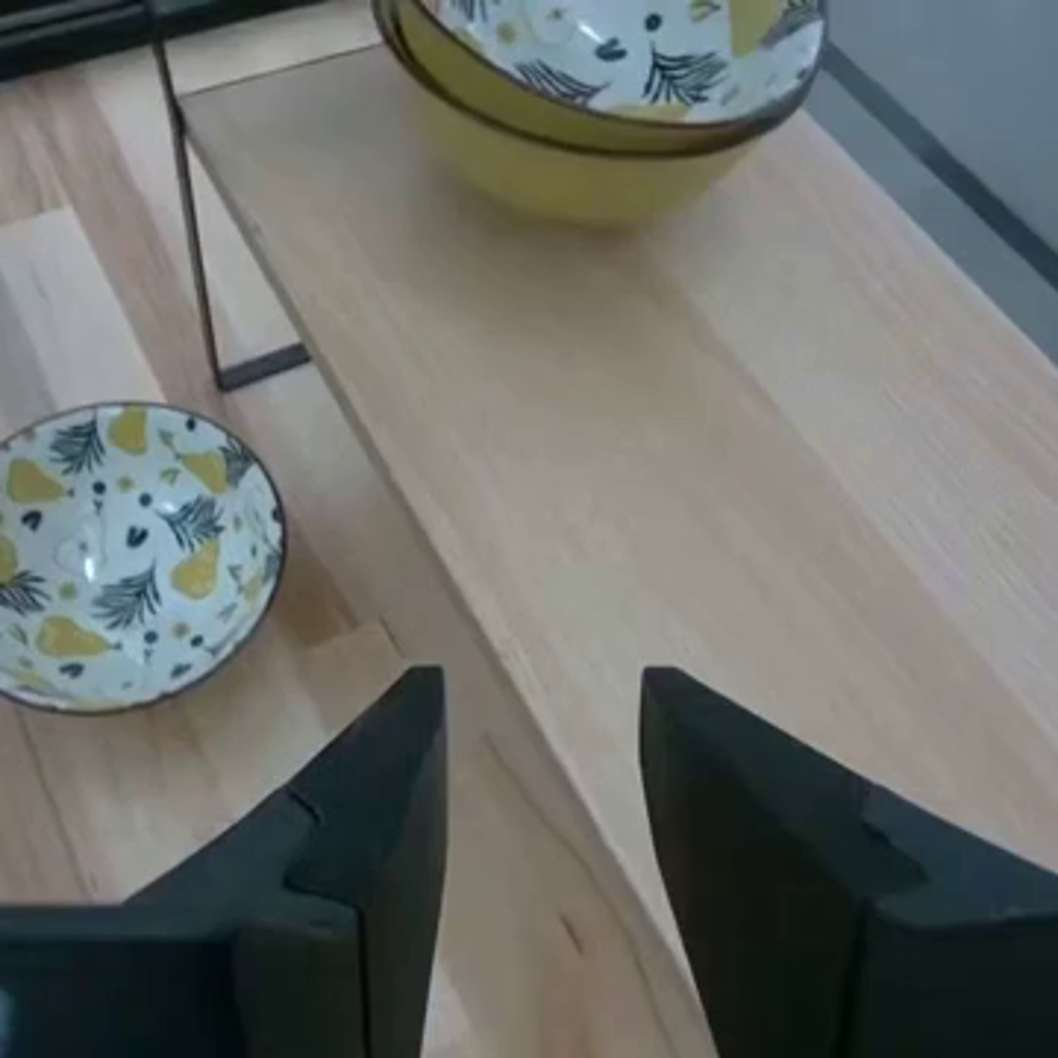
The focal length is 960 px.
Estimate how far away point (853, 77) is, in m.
2.08
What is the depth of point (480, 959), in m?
0.33
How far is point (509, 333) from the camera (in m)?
0.27
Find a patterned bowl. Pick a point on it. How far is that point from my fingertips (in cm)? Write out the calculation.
Where the fingertips would meet: at (547, 697), depth ≈ 10.9 cm
Patterned bowl: at (107, 556), depth ≈ 37.3 cm
Forward = object depth − fingertip depth = 37.3 − 10.9 = 26.4 cm
Right of the fingertips ≈ -14.6 cm
Down from the fingertips ≈ -1.0 cm
Distance = √(forward² + right² + down²) = √(26.4² + (-14.6)² + (-1.0)²) = 30.2 cm
